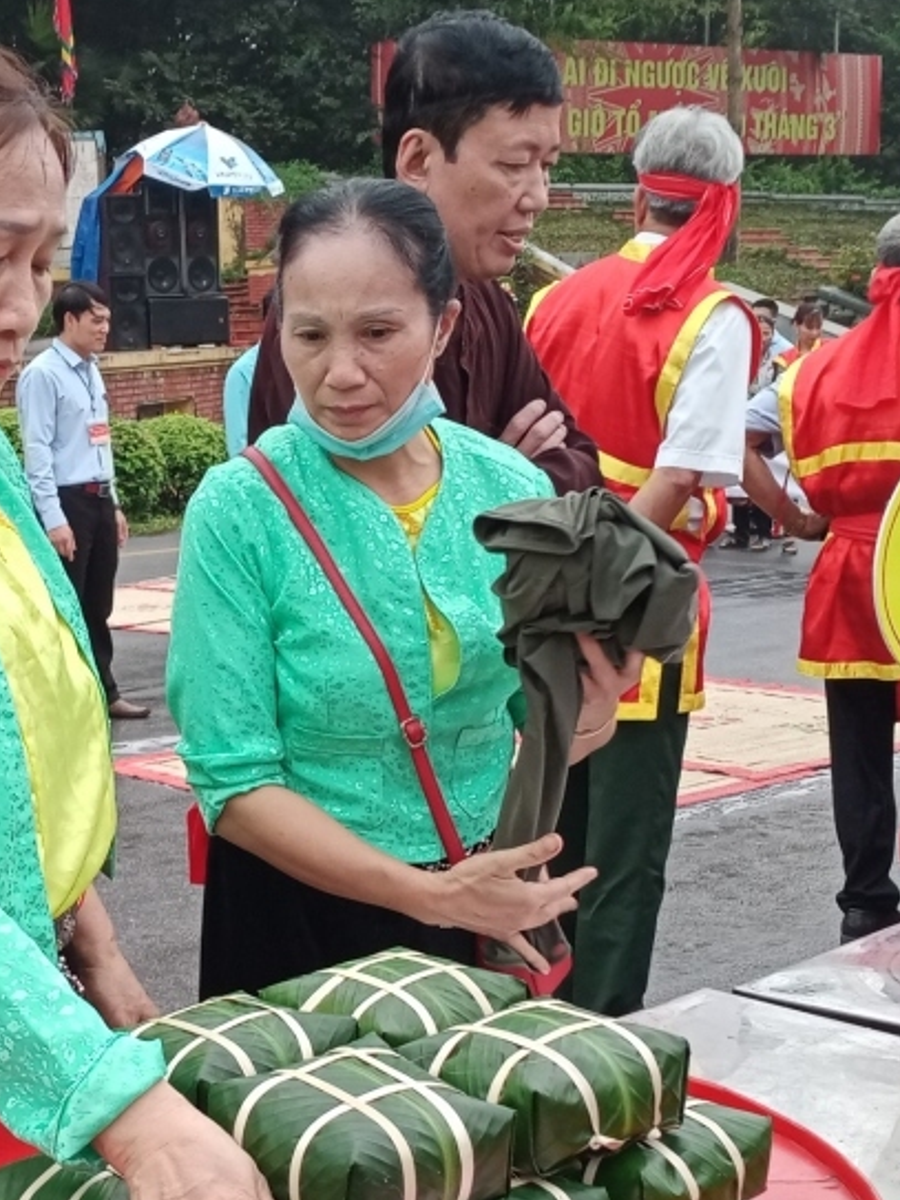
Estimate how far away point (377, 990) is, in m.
1.689
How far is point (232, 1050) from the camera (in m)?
1.562
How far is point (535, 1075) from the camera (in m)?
1.483
